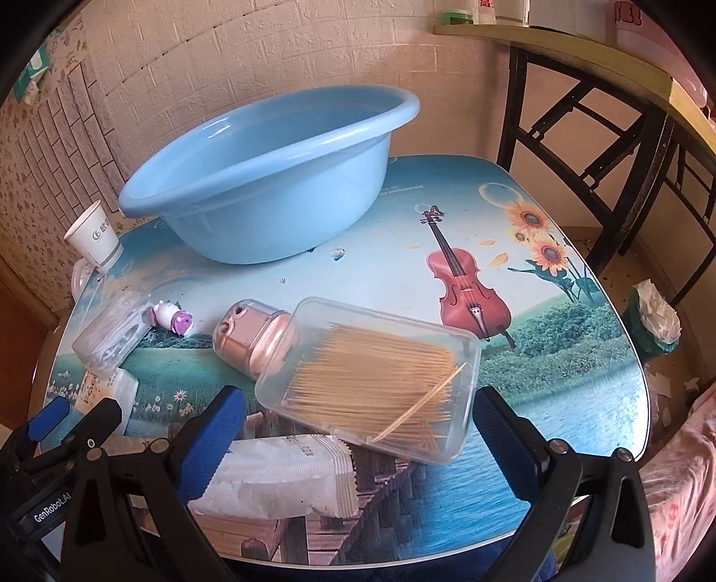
- the surface at [452, 374] z distance from camera: 13 centimetres
- the surface at [392, 82] depth (from camera): 49 centimetres
- measured distance the surface at [448, 339] to the surface at [355, 282]: 7 centimetres
- depth to the surface at [355, 282]: 18 centimetres
